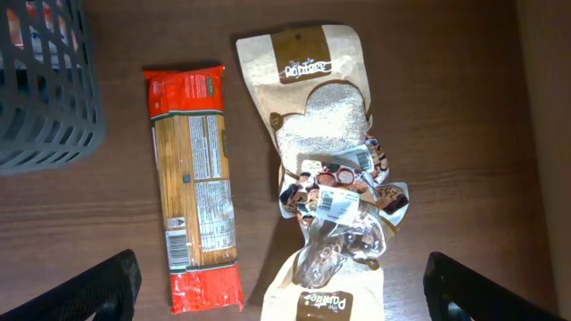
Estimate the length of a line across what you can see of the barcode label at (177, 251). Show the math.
True size ≈ 4.3 cm
Endpoints: (175, 231), (179, 268)
Size in the image = √((179 - 175)² + (268 - 231)²) = 37 px
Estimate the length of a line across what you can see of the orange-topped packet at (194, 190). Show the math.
True size ≈ 8.0 cm
Endpoints: (161, 193), (229, 187)
Size in the image = √((229 - 161)² + (193 - 187)²) = 68 px
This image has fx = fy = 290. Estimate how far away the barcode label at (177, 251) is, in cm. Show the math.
Depth = focal length · true size / size in the image = 290 · 4.3 / 37 = 33.7 cm
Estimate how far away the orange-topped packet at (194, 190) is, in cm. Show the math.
Depth = focal length · true size / size in the image = 290 · 8.0 / 68 = 34.1 cm
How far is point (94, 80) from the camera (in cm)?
33.9
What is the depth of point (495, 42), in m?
0.435
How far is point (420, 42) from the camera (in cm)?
41.9
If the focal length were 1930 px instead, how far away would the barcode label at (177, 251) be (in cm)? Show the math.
Depth = focal length · true size / size in the image = 1930 · 4.3 / 37 = 224.3 cm
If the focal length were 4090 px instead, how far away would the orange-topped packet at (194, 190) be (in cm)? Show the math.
Depth = focal length · true size / size in the image = 4090 · 8.0 / 68 = 481.2 cm
